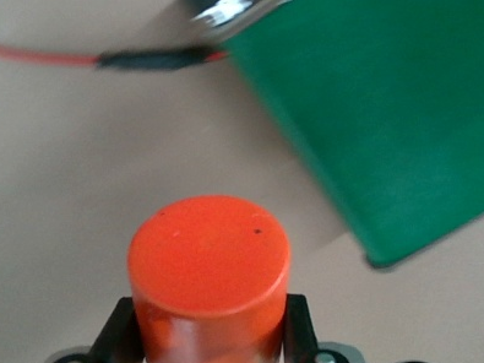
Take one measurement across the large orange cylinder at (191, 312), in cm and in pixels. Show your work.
True size ≈ 4.1 cm
Edges: (136, 312), (284, 312)
Size in pixels = 284 - 136 = 148 px
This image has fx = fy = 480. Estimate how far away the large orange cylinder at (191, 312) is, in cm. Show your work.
Distance from the camera = focal length * true size / size in pixels = 480 * 4.1 / 148 = 13.3 cm
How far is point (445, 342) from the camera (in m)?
0.381
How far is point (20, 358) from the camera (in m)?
0.341
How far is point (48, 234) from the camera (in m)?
0.303
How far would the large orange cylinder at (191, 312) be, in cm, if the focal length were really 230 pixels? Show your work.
Distance from the camera = focal length * true size / size in pixels = 230 * 4.1 / 148 = 6.4 cm
